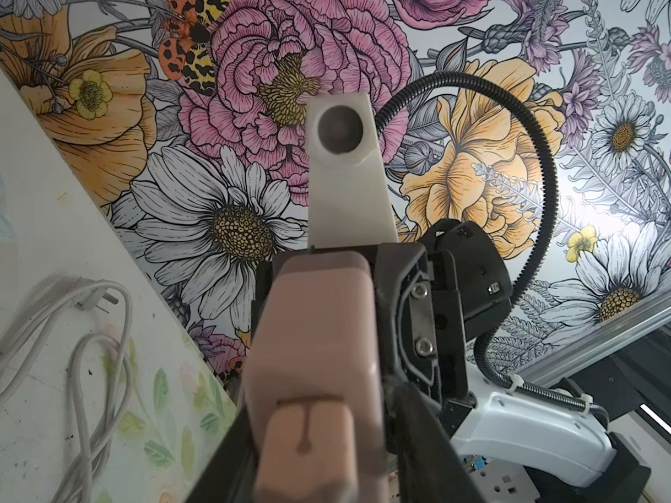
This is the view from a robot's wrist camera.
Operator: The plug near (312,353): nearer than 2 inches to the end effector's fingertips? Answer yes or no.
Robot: yes
